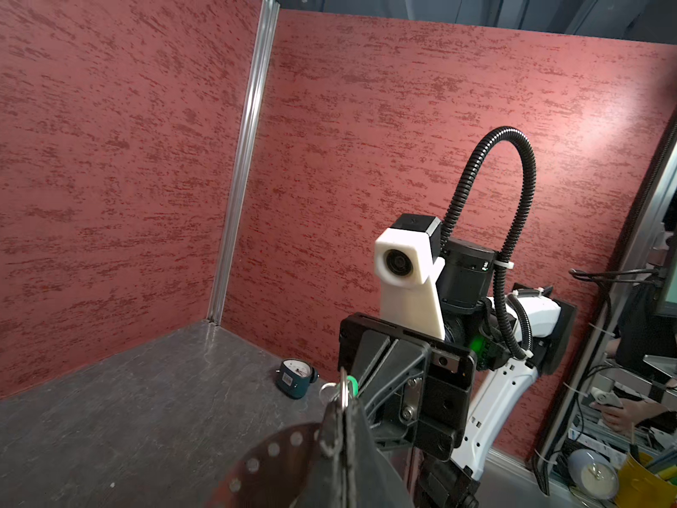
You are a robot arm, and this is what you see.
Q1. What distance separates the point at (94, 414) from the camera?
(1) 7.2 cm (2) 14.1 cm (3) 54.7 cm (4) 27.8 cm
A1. 3

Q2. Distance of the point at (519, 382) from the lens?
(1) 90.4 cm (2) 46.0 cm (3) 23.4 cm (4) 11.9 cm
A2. 2

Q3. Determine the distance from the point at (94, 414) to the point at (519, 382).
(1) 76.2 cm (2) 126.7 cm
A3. 1

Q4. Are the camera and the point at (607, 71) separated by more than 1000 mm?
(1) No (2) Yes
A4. 1

